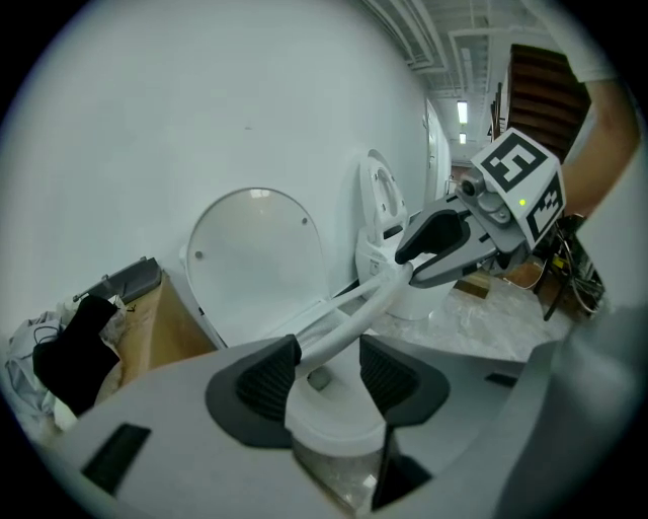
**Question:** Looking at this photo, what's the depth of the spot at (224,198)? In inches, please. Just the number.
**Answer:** 11

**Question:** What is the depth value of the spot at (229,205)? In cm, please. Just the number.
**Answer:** 29

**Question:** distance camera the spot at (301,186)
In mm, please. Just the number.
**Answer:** 635

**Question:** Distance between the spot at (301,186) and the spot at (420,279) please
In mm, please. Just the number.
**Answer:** 633

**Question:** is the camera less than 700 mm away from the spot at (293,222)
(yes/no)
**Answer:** Yes

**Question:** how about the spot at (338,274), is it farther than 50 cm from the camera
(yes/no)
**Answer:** Yes

